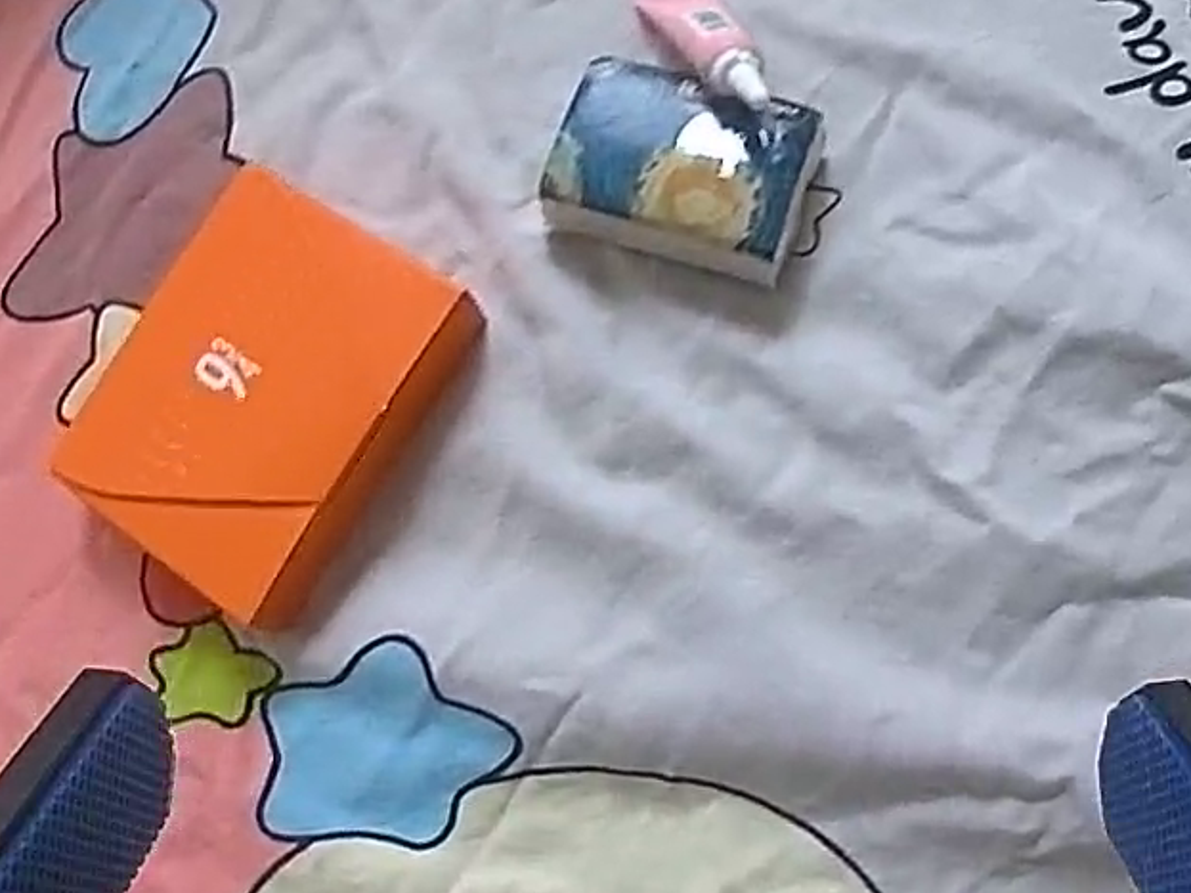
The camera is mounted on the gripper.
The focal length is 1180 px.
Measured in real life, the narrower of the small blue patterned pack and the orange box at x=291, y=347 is the small blue patterned pack.
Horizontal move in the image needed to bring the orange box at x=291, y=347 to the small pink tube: right.
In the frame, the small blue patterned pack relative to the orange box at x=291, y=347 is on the right.
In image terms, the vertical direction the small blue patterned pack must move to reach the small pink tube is up.
